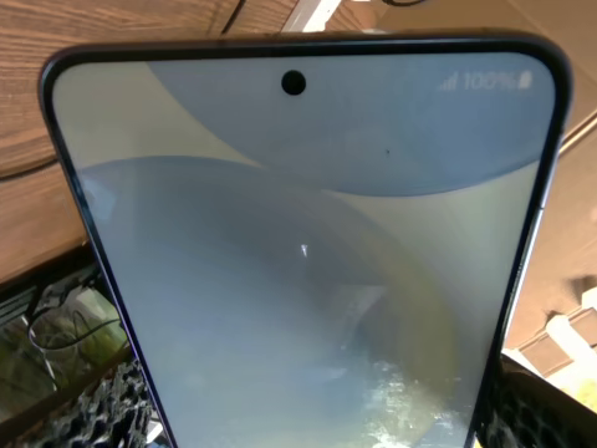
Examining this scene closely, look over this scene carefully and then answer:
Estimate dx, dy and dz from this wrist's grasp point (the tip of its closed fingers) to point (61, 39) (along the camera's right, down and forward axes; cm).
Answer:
(-15.2, -14.9, 16.4)

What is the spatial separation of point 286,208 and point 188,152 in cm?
1.7

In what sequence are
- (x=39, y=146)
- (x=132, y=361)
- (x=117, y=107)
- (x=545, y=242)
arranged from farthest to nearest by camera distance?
(x=545, y=242)
(x=39, y=146)
(x=132, y=361)
(x=117, y=107)

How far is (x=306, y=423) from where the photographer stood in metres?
0.091

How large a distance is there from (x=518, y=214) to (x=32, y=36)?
284mm

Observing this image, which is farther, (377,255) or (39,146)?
(39,146)

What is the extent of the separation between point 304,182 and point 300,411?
0.054 m

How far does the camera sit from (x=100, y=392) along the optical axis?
74 millimetres

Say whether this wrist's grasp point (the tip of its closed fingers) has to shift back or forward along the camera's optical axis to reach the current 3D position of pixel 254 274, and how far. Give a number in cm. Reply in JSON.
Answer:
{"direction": "back", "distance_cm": 2.4}

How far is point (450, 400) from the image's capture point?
0.083 metres

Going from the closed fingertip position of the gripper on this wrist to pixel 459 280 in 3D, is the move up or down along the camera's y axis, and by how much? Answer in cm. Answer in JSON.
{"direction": "up", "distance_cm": 2.4}

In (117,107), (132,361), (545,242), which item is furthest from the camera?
(545,242)

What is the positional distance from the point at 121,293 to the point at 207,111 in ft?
0.129

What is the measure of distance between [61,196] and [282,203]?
38.9 cm

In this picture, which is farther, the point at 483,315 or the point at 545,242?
the point at 545,242

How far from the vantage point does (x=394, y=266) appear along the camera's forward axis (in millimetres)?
68

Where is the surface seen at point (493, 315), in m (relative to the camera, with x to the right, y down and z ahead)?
(0.035, 0.017, 0.071)

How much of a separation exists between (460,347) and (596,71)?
2.793 ft

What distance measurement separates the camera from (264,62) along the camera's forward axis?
0.054 meters

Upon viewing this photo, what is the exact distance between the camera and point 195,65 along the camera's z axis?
0.056 metres

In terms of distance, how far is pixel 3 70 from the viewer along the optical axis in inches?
9.61

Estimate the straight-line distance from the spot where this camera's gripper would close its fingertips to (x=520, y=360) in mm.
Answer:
1047

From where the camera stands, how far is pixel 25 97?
0.891ft

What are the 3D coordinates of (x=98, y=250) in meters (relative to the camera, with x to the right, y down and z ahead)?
(-0.035, 0.005, 0.073)

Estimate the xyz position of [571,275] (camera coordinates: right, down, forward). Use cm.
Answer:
(58.7, 11.1, 83.0)

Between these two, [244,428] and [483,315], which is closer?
[483,315]

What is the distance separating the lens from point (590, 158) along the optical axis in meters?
0.742
